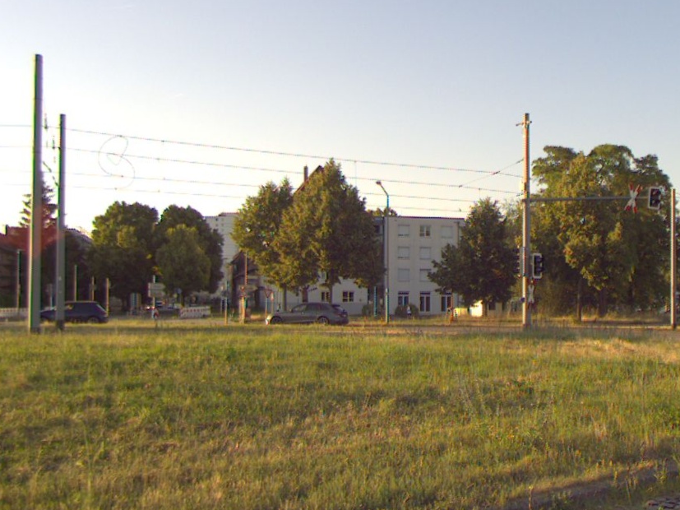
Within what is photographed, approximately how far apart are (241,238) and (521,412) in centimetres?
6561

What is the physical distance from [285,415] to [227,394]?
1299 millimetres

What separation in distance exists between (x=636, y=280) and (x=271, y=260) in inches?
1272

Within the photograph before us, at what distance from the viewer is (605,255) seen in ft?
175

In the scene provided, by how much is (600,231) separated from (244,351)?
43.8m

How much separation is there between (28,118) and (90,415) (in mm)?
20781

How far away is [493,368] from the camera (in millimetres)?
11754

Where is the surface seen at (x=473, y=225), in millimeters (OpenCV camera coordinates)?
(11308, -2351, 67450)

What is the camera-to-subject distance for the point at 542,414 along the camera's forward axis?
764cm

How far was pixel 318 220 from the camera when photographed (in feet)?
203

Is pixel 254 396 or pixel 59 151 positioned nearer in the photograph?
pixel 254 396

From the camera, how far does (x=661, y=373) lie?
11572mm

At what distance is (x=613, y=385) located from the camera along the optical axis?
9.66 m

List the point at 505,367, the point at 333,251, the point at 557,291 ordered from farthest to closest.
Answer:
1. the point at 557,291
2. the point at 333,251
3. the point at 505,367

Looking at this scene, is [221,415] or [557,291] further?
[557,291]

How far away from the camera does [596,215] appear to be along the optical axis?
175 ft

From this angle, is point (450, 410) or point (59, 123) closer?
point (450, 410)

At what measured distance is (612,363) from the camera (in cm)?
1253

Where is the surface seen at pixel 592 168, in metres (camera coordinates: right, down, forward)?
(17.39, -5.75, 54.36)

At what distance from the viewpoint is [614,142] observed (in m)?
62.4

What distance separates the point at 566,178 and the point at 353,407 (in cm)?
4848

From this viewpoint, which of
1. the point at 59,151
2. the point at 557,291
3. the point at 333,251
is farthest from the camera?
the point at 557,291

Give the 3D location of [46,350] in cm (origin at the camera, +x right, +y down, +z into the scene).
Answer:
(-479, 153, 1396)
